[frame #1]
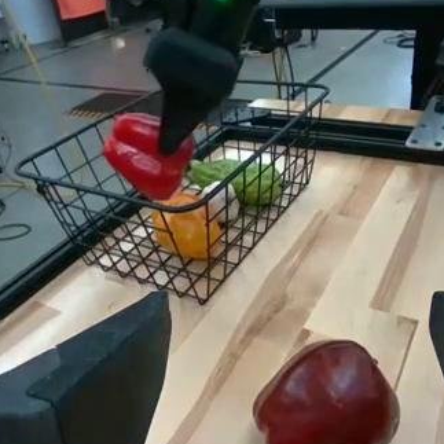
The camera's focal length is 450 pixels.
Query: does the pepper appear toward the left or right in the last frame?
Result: Left
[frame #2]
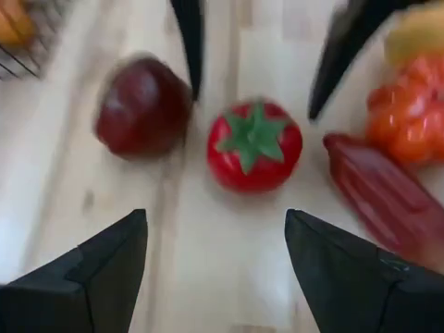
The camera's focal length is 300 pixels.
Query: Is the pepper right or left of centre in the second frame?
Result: Right
